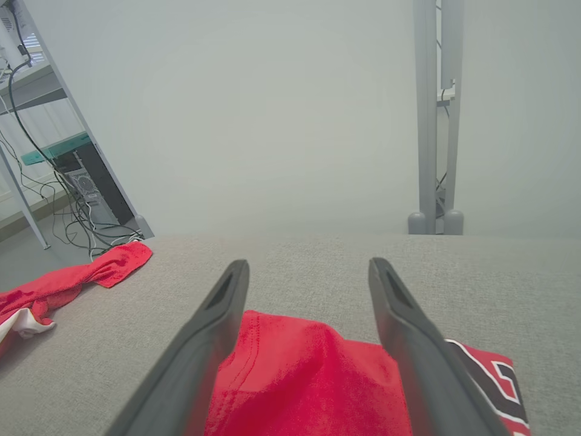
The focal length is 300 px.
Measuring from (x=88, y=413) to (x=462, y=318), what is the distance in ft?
1.096

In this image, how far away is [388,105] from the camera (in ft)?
1.931

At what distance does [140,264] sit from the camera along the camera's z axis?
0.478m

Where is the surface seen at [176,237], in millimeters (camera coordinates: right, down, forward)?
(-212, 37, 565)

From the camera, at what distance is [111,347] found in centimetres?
31.6

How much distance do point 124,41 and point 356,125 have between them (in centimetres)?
60.6

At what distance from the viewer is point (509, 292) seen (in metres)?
0.254

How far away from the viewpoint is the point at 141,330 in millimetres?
328

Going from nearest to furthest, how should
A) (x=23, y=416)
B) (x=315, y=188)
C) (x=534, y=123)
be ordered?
(x=23, y=416) → (x=534, y=123) → (x=315, y=188)

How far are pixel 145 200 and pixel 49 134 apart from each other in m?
1.999

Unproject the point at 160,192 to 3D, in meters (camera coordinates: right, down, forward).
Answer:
(-0.425, -0.080, 1.009)

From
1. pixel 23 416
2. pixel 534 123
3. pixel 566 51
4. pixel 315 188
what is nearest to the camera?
pixel 23 416

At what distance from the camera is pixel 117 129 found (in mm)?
940

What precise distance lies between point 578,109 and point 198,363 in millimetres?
670

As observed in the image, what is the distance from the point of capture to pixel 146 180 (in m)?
1.004

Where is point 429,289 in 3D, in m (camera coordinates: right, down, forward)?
(0.135, 0.069, 0.280)

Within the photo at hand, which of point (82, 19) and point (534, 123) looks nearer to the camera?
point (534, 123)

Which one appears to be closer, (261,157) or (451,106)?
(451,106)

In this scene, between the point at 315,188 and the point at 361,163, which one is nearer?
the point at 361,163

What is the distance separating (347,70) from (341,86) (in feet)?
0.097

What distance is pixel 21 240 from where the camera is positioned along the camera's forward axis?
6.852 ft

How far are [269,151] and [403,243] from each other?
46.9 centimetres

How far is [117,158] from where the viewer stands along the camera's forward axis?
39.80 inches
